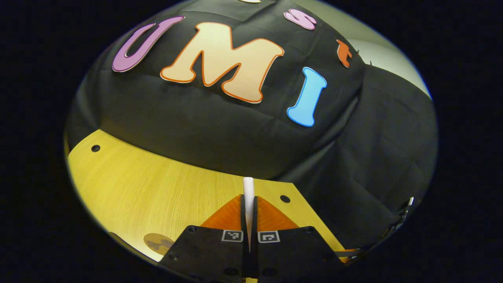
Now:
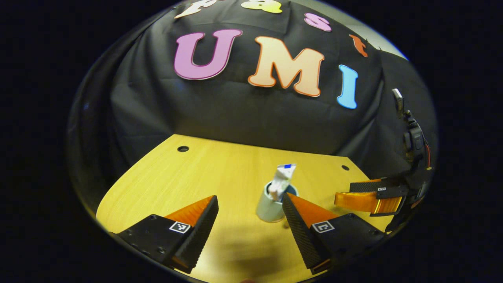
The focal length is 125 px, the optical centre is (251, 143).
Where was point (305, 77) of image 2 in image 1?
[244, 74]
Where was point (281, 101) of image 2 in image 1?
[201, 105]
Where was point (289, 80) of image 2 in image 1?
[216, 75]
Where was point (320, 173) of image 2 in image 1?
hidden
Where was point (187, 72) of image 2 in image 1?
[117, 64]
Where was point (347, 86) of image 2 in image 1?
[306, 96]
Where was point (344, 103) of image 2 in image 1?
[296, 117]
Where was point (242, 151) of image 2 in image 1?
[147, 163]
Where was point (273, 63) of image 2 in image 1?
[201, 52]
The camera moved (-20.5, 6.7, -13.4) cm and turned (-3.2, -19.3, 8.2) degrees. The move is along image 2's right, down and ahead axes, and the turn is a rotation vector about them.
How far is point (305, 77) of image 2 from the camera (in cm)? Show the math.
Same point in image 1: (244, 74)
Lens distortion: too large to triangulate
Depth ≈ 48.2 cm
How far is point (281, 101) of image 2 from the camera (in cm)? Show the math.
Same point in image 1: (201, 105)
Lens distortion: too large to triangulate
Depth ≈ 55.9 cm
